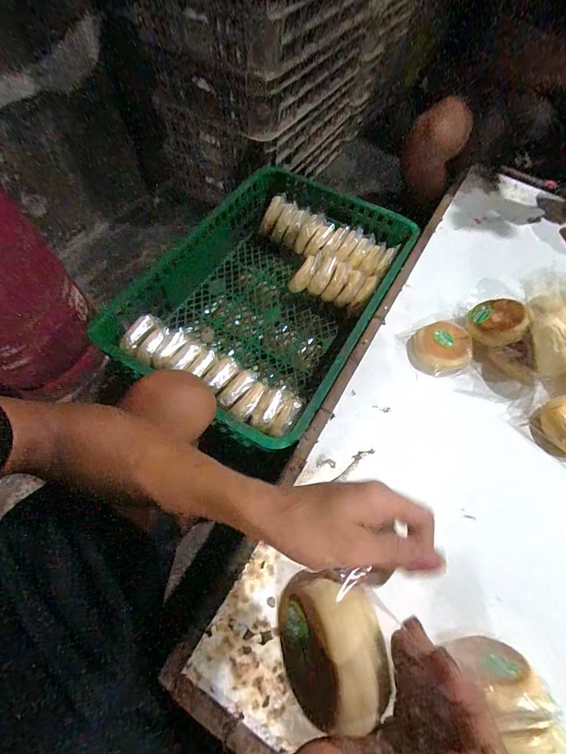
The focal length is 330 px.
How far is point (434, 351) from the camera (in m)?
0.548
